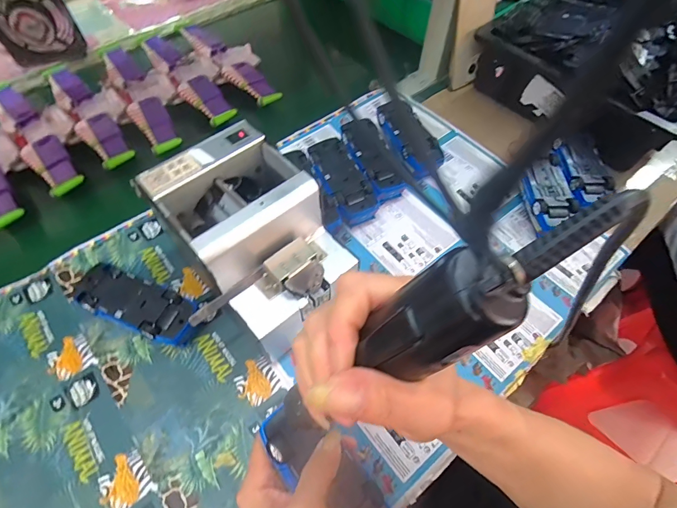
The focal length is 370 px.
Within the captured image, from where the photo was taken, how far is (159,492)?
334 mm

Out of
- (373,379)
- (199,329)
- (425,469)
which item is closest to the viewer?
(373,379)

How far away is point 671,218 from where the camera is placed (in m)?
0.710

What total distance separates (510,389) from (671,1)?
2.111ft

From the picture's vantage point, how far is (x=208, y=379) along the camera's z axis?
38.6cm

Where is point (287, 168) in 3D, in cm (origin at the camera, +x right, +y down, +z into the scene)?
(-5.0, -8.3, 35.9)

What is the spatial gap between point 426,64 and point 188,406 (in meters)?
0.628

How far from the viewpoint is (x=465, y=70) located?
2.098 feet

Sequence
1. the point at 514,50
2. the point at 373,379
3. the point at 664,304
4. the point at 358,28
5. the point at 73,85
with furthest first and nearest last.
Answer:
1. the point at 358,28
2. the point at 664,304
3. the point at 73,85
4. the point at 514,50
5. the point at 373,379

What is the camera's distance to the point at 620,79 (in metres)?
0.466

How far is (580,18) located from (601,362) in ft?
2.432

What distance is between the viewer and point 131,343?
0.406m

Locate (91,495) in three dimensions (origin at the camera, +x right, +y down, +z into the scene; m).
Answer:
(-0.221, 0.216, 0.332)

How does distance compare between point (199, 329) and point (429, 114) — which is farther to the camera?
point (429, 114)

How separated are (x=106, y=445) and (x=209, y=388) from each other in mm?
102

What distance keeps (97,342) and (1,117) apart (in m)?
0.424

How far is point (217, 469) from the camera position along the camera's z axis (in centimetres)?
34.3

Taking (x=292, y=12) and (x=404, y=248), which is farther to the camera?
(x=292, y=12)

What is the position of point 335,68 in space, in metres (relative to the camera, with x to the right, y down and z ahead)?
(-0.008, -0.451, 0.901)

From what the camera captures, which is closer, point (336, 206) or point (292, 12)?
point (336, 206)

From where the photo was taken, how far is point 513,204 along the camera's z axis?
0.500 meters

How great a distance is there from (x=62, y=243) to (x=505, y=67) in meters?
0.733

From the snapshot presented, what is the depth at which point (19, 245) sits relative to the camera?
53.9 cm
